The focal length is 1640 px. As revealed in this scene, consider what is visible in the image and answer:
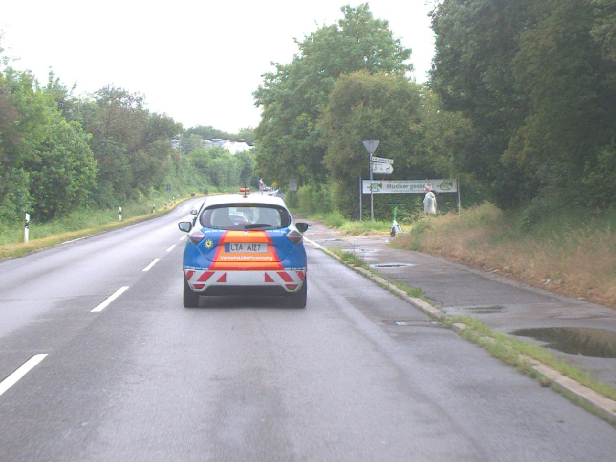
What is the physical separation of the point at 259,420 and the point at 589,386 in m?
2.95

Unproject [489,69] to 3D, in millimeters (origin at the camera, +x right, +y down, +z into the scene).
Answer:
(4049, -3575, 36624)

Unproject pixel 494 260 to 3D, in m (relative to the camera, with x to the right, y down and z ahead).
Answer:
(3.69, 0.57, 32.48)

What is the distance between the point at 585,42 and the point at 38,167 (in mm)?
50546

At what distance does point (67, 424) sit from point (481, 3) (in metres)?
22.8

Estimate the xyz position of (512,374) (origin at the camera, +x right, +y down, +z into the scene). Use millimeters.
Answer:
(1762, 1233, 14224)

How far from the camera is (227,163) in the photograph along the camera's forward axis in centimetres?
2118

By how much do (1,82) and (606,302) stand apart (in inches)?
2106

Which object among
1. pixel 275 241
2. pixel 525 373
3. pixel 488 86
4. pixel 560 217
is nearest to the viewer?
pixel 525 373

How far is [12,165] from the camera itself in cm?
6064

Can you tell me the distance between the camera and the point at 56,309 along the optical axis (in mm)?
22015

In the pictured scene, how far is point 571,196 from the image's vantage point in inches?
1284

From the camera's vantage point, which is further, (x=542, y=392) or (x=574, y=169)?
(x=574, y=169)

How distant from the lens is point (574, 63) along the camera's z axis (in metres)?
26.9

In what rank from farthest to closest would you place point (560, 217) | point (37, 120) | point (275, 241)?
1. point (37, 120)
2. point (560, 217)
3. point (275, 241)

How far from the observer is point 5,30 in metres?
70.0

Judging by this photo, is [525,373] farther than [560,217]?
No

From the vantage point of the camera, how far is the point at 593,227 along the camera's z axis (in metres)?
26.4

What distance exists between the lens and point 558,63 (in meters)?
26.9

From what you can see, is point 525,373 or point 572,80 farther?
point 572,80

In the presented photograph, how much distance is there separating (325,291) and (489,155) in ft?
40.9

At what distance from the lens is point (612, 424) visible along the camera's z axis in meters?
10.9

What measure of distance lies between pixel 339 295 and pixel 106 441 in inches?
579
